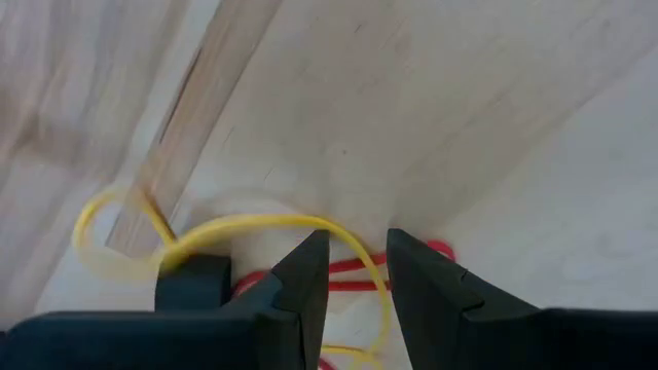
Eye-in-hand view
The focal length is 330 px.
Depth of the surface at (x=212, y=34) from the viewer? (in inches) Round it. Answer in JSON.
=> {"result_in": 3}
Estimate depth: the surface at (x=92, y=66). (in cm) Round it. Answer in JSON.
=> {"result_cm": 9}
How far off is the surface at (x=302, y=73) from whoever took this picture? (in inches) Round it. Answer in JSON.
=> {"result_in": 3}
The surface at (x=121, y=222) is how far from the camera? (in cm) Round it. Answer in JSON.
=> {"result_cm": 12}
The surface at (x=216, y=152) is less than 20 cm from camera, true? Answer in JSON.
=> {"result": true}
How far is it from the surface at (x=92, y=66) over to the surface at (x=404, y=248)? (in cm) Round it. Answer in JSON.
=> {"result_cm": 10}
